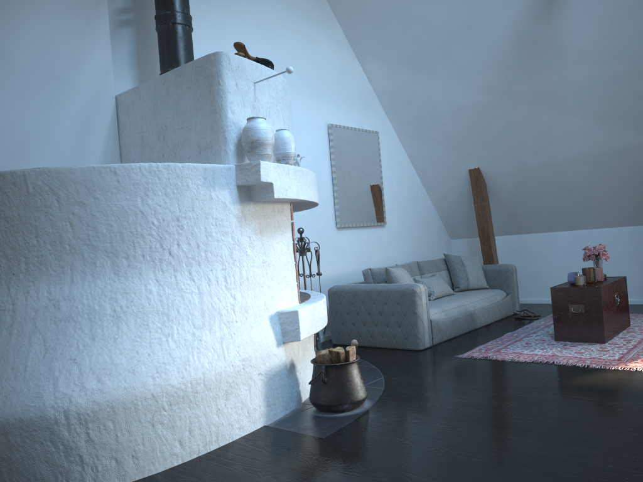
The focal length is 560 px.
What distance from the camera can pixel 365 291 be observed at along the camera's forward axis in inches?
216

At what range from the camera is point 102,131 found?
4.08 meters

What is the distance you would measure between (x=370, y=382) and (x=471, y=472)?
5.70 feet

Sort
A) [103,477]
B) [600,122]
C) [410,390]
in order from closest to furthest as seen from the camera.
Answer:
[103,477] → [410,390] → [600,122]

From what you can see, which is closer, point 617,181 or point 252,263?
point 252,263

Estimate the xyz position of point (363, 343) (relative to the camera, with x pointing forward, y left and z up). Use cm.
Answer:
(552, -42, -102)

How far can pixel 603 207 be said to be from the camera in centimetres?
677

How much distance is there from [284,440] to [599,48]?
191 inches

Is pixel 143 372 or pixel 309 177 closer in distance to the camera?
pixel 143 372

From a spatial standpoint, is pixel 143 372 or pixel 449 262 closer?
pixel 143 372

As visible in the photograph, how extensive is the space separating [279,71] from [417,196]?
2860 mm

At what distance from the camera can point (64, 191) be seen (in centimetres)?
295

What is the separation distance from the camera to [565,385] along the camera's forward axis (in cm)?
366

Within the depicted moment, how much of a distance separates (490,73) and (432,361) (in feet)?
11.1

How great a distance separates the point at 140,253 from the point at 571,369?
10.1 ft

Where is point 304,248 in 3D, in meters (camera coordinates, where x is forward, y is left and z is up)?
(5.38, 0.17, -0.07)

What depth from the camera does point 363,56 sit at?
6791mm

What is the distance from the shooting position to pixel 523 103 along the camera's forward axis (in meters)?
6.28

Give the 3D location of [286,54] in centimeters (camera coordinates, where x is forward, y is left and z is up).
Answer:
(590, 38, 198)

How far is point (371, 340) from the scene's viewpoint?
5454mm

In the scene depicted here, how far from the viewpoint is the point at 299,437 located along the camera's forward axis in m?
3.10

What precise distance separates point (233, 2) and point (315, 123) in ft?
4.94

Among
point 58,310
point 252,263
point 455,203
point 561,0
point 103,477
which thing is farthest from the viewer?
point 455,203
